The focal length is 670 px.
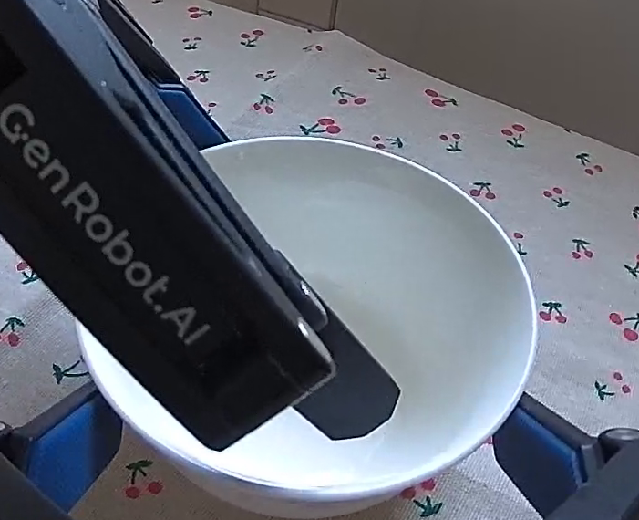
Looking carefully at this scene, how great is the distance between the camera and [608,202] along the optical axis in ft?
0.903

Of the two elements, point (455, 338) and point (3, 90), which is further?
point (455, 338)

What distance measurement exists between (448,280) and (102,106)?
0.118 meters

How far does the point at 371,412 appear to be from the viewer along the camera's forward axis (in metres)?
0.131

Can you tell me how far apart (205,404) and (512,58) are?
1.791ft

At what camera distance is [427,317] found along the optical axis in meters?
0.169

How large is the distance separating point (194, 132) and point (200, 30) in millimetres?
196

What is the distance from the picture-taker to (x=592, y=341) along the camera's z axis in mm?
222

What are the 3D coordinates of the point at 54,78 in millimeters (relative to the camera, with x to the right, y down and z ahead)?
(-26, -18, 62)

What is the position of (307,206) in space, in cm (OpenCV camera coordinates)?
(-0.3, -1.4, 18.1)

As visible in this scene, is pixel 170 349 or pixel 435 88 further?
pixel 435 88

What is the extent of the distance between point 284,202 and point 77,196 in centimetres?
11.5

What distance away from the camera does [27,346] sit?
19.9 centimetres

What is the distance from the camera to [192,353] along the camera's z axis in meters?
0.074

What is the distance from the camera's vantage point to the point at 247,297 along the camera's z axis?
73 millimetres

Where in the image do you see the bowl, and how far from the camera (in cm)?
(424, 268), 17.2 cm

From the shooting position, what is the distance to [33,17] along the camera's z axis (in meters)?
0.060

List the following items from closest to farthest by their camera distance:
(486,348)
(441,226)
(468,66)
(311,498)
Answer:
1. (311,498)
2. (486,348)
3. (441,226)
4. (468,66)
